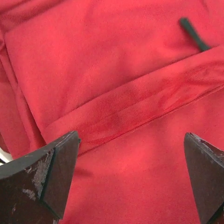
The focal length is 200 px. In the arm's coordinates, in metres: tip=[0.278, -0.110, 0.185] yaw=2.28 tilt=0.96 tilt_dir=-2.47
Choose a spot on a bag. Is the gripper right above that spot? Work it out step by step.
Bag: pixel (134, 70)
Spot straight below the gripper: (125, 134)
Gap right in the image ≈ 0.008 m
Gap up in the image ≈ 0.069 m
Image right, in the arm's axes = (cos(yaw), sin(yaw)) = (cos(2.28), sin(2.28)) = (-0.651, 0.759)
Image up, in the arm's axes = (-sin(yaw), cos(yaw)) = (-0.759, -0.651)
Move = gap right × image right + gap up × image up = 0.008 × (-0.651, 0.759) + 0.069 × (-0.759, -0.651) = (-0.058, -0.039) m
Target = tip + move = (0.278, -0.110) + (-0.058, -0.039) = (0.220, -0.149) m
Distance to move = √((-0.058)² + (-0.039)²) = 0.070 m
Lined up (within 0.02 m)? 0.070 ≥ 0.02, so no
